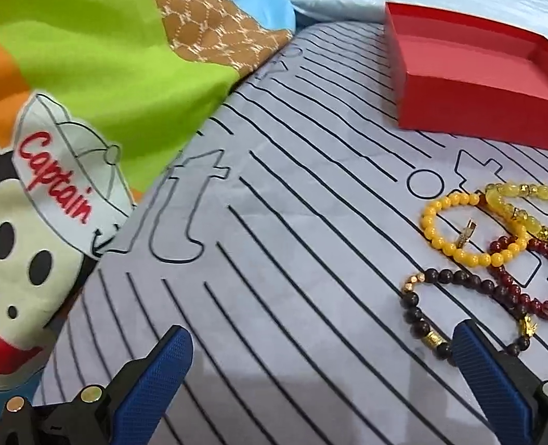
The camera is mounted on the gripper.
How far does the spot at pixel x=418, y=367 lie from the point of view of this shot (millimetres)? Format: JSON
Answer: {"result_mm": 123}
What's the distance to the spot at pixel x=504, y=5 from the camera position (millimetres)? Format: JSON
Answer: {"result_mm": 393}
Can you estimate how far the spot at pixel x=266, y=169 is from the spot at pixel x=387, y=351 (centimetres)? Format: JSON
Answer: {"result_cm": 13.6}
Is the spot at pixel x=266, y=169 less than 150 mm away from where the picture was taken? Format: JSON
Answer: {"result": false}
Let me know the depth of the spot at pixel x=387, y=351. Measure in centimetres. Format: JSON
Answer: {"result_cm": 13.1}
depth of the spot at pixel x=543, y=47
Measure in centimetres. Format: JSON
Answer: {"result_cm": 26.9}
